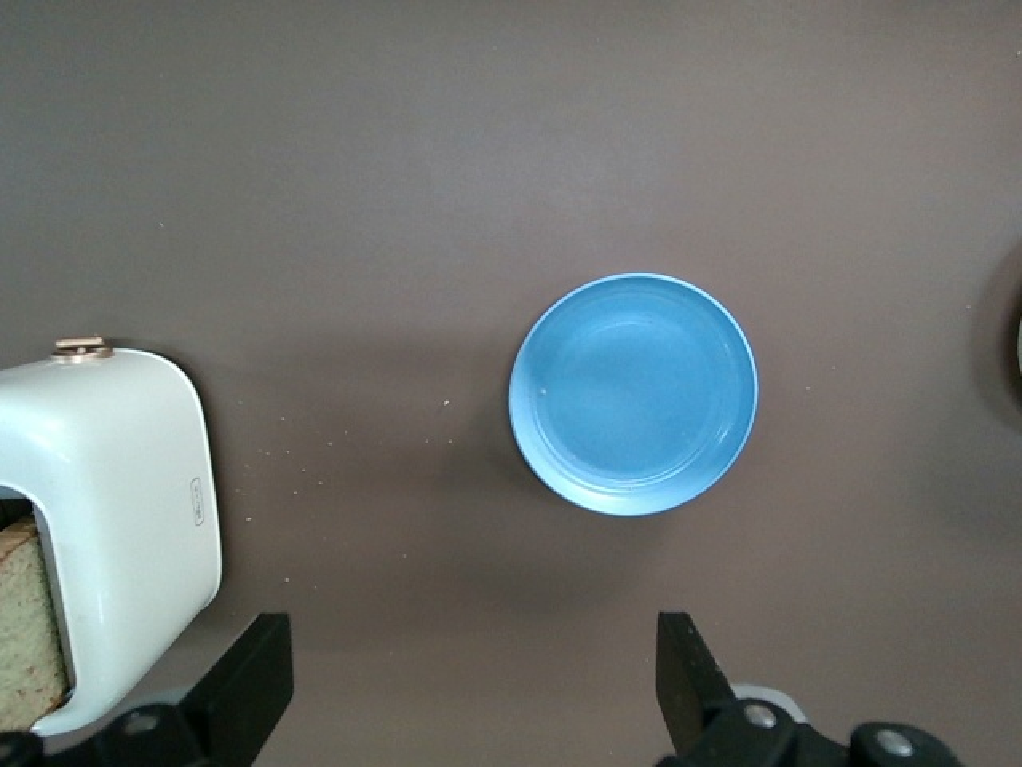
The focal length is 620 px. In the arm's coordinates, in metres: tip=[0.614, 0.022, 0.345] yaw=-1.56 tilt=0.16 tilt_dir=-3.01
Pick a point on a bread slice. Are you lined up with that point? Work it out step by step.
Bread slice: at (34, 678)
Spot straight below the gripper: (494, 359)
Gap right in the picture ~ -0.276 m
Gap up in the picture ~ -0.151 m
Picture right, in the arm's axes = (cos(yaw), sin(yaw)) = (cos(-1.56), sin(-1.56)) = (0.011, -1.000)
Picture up, in the arm's axes = (-sin(yaw), cos(yaw)) = (1.000, 0.011)
Move = gap right * picture right + gap up * picture up = -0.276 * (0.011, -1.000) + (-0.151) * (1.000, 0.011) = (-0.154, 0.274) m
New position = tip + move = (0.614, 0.022) + (-0.154, 0.274) = (0.460, 0.296) m
Distance to move = sqrt((-0.154)**2 + 0.274**2) = 0.314 m
Lined up (within 0.02 m)? 0.314 >= 0.02, so no
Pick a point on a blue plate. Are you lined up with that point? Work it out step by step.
Blue plate: at (633, 376)
Spot straight below the gripper: (494, 359)
Gap right in the picture ~ 0.113 m
Gap up in the picture ~ -0.015 m
Picture right, in the arm's axes = (cos(yaw), sin(yaw)) = (cos(-1.56), sin(-1.56)) = (0.011, -1.000)
Picture up, in the arm's axes = (-sin(yaw), cos(yaw)) = (1.000, 0.011)
Move = gap right * picture right + gap up * picture up = 0.113 * (0.011, -1.000) + (-0.015) * (1.000, 0.011) = (-0.014, -0.113) m
New position = tip + move = (0.614, 0.022) + (-0.014, -0.113) = (0.600, -0.091) m
Distance to move = sqrt((-0.014)**2 + (-0.113)**2) = 0.114 m
Lined up (within 0.02 m)? 0.114 >= 0.02, so no
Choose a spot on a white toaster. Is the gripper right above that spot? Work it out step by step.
White toaster: at (104, 443)
Spot straight below the gripper: (494, 359)
Gap right in the picture ~ -0.237 m
Gap up in the picture ~ -0.019 m
Picture right, in the arm's axes = (cos(yaw), sin(yaw)) = (cos(-1.56), sin(-1.56)) = (0.011, -1.000)
Picture up, in the arm's axes = (-sin(yaw), cos(yaw)) = (1.000, 0.011)
Move = gap right * picture right + gap up * picture up = -0.237 * (0.011, -1.000) + (-0.019) * (1.000, 0.011) = (-0.022, 0.237) m
New position = tip + move = (0.614, 0.022) + (-0.022, 0.237) = (0.592, 0.259) m
Distance to move = sqrt((-0.022)**2 + 0.237**2) = 0.238 m
Lined up (within 0.02 m)? 0.238 >= 0.02, so no
